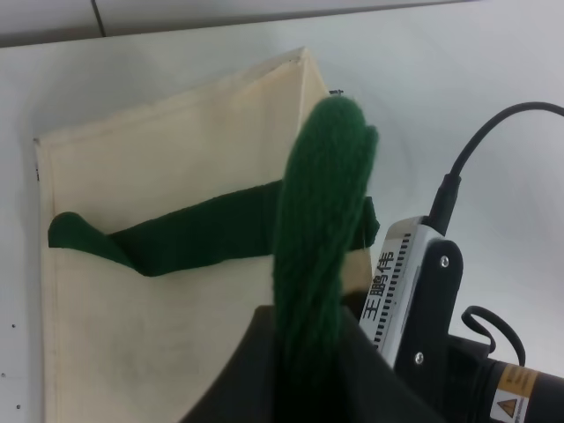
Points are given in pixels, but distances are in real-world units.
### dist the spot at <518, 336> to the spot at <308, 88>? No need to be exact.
approximately 27 cm

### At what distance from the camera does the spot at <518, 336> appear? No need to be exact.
approximately 45 cm

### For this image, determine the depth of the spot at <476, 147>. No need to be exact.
approximately 48 cm

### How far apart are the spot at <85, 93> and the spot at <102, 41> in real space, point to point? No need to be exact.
approximately 5 cm

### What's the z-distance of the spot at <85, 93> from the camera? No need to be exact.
approximately 45 cm

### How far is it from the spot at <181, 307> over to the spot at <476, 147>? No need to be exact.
approximately 29 cm

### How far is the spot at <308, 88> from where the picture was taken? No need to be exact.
approximately 44 cm

